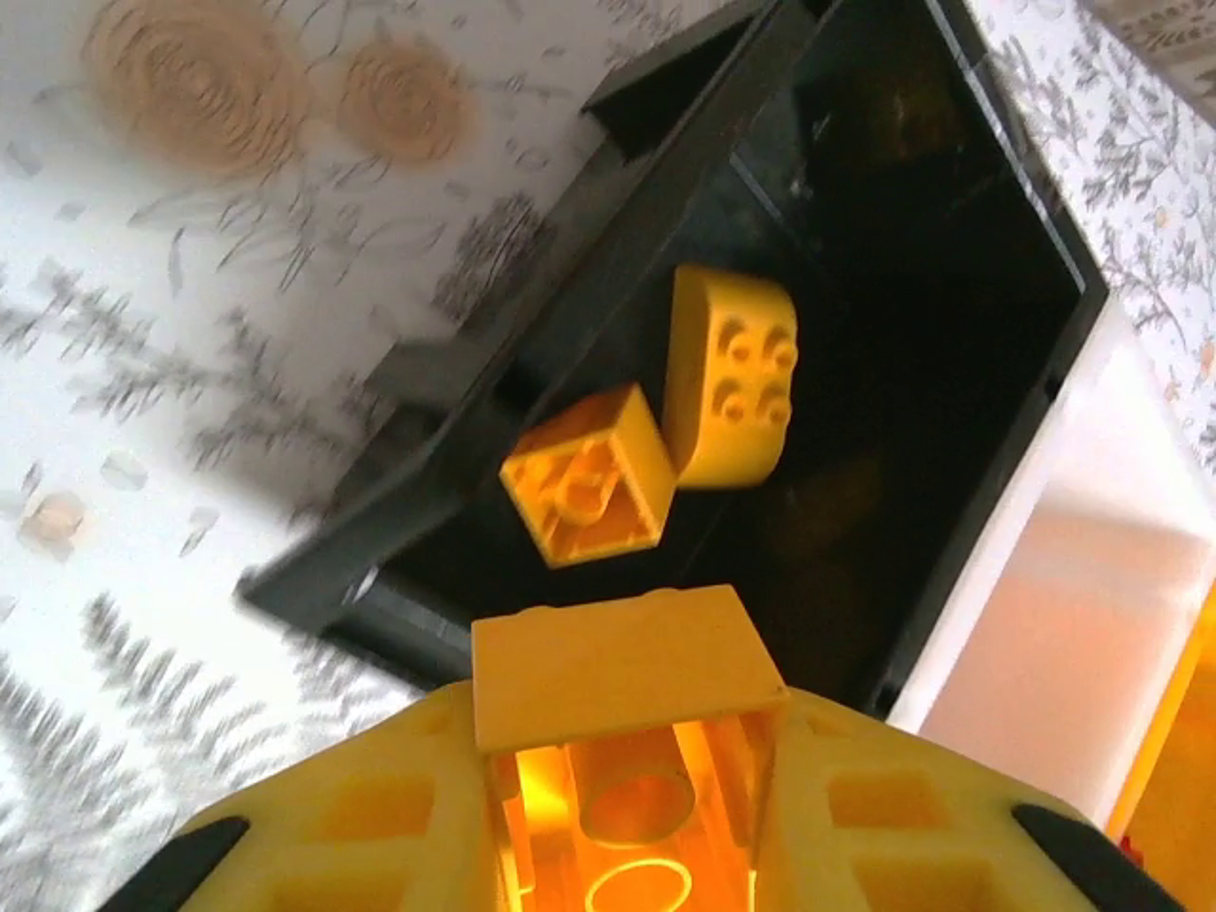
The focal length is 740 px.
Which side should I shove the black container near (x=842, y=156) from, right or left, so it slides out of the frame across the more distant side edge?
right

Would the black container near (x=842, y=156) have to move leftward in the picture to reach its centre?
yes

